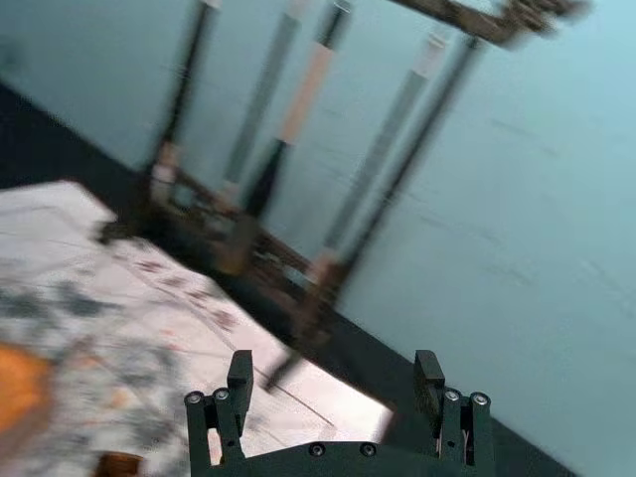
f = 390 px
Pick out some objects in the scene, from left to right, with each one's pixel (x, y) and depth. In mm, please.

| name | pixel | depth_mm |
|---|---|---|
| orange object | [25, 397] | 252 |
| white printed cloth | [126, 330] | 342 |

